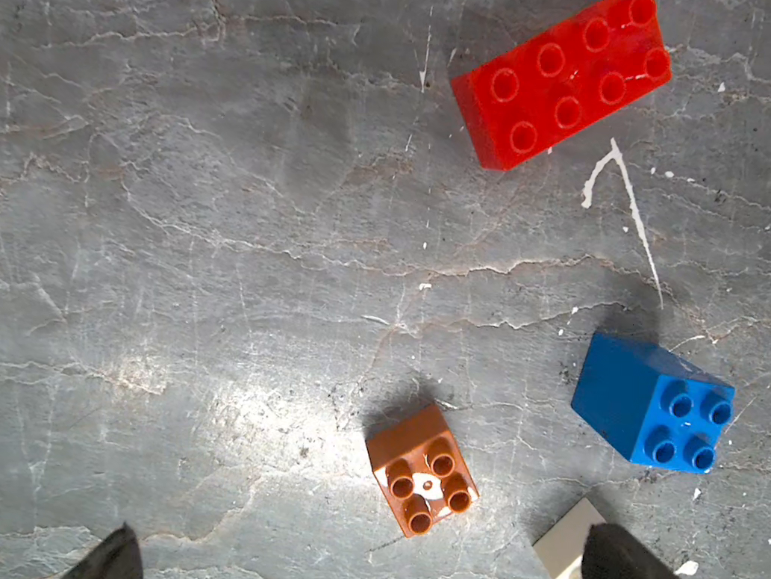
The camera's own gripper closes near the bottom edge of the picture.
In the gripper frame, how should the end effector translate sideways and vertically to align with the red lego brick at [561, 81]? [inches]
2.4 inches to the right, 2.7 inches up
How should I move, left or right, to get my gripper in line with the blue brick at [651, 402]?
right
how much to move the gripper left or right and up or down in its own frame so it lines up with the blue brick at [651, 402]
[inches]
3.7 inches to the right, 0.9 inches down
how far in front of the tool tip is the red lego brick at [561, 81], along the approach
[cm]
approximately 10.9 centimetres
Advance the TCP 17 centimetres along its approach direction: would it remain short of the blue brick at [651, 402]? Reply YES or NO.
NO
